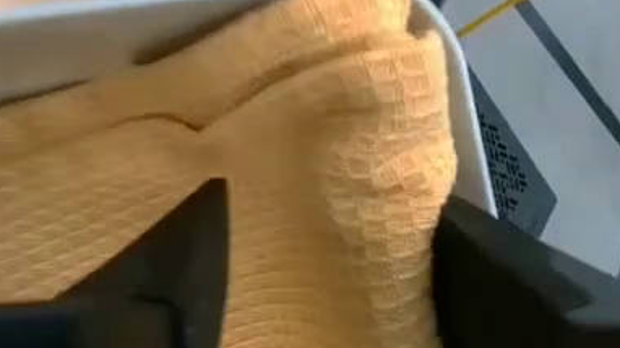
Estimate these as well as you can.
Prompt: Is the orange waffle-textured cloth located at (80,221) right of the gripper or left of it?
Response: left

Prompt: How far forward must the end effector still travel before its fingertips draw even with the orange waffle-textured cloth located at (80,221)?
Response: 0.4 in

